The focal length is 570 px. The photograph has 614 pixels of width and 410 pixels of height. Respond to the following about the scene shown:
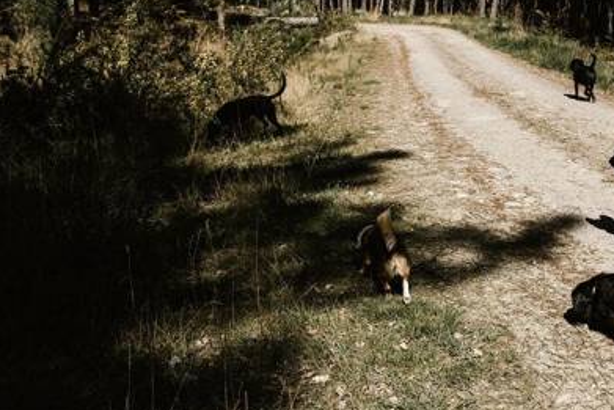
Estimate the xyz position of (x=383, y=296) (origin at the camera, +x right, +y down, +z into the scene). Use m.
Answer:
(0.57, 0.67, 4.11)

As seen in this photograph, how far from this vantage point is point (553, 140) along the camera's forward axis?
7.87 meters

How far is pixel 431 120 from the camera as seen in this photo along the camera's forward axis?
947 cm

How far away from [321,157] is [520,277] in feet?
12.8

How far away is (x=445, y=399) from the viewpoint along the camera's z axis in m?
3.03

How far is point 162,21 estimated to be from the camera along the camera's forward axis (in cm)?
1258

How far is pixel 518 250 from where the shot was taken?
4651mm

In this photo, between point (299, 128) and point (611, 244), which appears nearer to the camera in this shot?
point (611, 244)

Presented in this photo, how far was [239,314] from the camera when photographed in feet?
13.1

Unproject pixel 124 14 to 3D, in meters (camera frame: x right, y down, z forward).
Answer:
(-3.37, -3.58, 11.29)

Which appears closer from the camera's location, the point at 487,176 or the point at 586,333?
the point at 586,333

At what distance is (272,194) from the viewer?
627cm

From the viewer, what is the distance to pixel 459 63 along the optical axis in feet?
53.9

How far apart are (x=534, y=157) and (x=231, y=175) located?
3.89 meters

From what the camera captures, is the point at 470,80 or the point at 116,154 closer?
the point at 116,154

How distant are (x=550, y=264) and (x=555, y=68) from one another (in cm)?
1290

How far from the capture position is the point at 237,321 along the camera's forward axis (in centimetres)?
391

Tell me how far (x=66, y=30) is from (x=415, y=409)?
31.1ft

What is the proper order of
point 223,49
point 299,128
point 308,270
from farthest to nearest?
point 223,49 → point 299,128 → point 308,270

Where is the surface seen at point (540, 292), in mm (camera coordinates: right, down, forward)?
(1736, 652, 4001)

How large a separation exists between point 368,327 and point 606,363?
4.90 ft

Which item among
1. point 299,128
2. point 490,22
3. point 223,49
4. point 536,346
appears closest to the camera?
point 536,346

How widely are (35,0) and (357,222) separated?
8.93 metres
